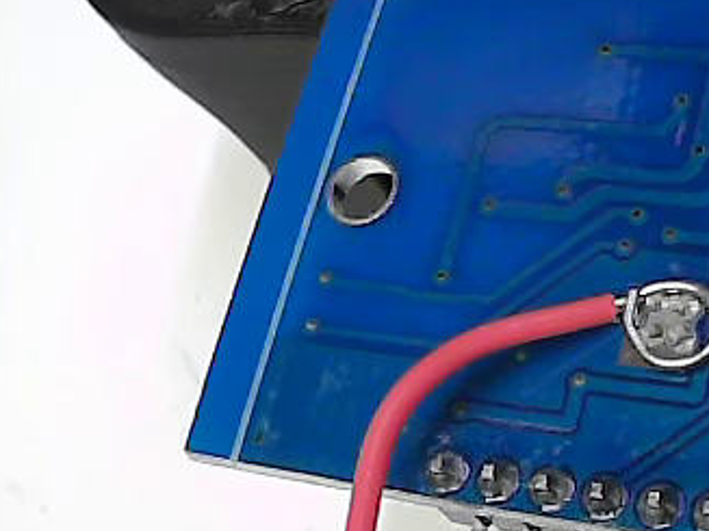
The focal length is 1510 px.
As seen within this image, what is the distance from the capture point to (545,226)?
0.143 metres

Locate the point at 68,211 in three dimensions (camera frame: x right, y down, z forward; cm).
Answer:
(-5.5, -1.1, 27.9)

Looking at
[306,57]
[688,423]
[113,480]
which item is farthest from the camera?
[113,480]

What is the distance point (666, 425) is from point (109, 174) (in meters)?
0.169

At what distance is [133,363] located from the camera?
0.839 ft

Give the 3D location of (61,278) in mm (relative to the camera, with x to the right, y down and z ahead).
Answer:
(-54, 2, 272)

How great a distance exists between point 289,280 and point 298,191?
0.010 meters

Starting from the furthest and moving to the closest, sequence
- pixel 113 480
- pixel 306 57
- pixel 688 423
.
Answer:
pixel 113 480, pixel 306 57, pixel 688 423

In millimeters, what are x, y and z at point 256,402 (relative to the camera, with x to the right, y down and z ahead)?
(-10, 13, 148)

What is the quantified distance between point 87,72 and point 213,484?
98 millimetres

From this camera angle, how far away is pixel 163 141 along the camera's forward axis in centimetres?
27.5

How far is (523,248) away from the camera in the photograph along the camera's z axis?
0.468ft

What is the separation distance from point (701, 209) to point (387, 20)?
0.144 feet

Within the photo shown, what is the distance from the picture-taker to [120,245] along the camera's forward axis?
269 millimetres

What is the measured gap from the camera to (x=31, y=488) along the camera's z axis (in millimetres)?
254

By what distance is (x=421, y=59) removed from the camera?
15.8 centimetres

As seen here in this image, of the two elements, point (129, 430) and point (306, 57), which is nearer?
point (306, 57)

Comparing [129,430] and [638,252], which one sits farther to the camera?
[129,430]

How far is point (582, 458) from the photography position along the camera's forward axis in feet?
0.432

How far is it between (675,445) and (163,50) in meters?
0.088

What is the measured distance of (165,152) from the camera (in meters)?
0.274

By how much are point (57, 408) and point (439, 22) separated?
12.8 cm
